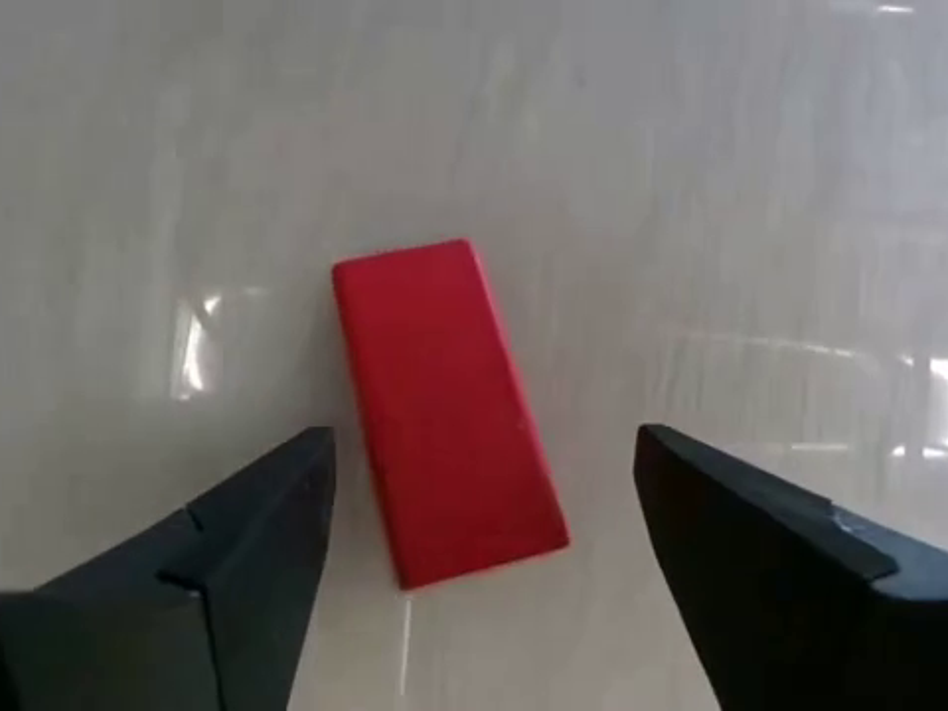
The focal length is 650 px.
| the flat red bar at [445, 413] offset from gripper (L/R) | 0.010m to the left |
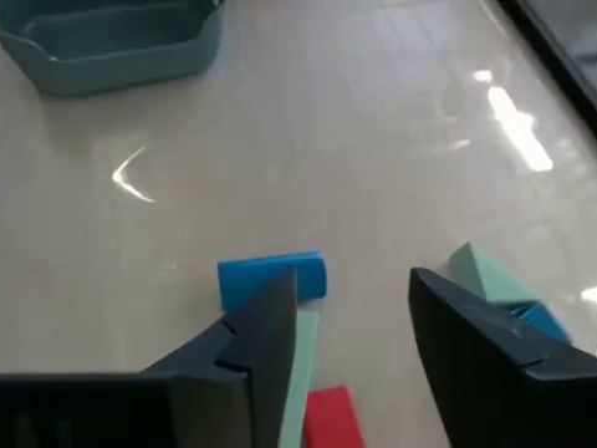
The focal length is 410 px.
| the red block at [333, 417] offset from gripper (L/R) | 0.006m to the left |
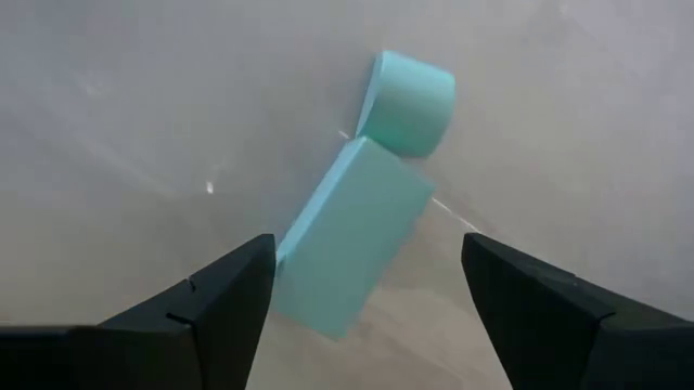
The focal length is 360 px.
| the flat bar at [347, 244] offset from gripper (L/R) | 0.010m to the left |
